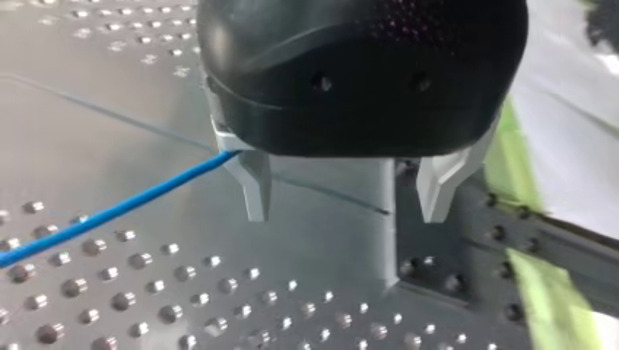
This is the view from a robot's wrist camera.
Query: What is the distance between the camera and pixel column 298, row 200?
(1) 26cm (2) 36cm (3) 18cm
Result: 1
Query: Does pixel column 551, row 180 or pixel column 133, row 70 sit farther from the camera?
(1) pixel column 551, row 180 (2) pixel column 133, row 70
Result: 1
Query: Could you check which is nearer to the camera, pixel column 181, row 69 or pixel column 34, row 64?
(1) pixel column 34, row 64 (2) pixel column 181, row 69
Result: 1
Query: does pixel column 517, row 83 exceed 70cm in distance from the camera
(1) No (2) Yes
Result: 1
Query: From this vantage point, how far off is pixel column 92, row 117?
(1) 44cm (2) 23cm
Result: 2
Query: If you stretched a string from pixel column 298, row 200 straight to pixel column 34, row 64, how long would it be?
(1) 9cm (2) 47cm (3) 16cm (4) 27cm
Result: 3
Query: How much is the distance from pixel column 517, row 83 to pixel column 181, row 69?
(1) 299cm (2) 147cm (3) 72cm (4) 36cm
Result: 4
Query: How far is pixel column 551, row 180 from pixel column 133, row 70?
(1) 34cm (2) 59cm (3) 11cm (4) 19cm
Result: 1
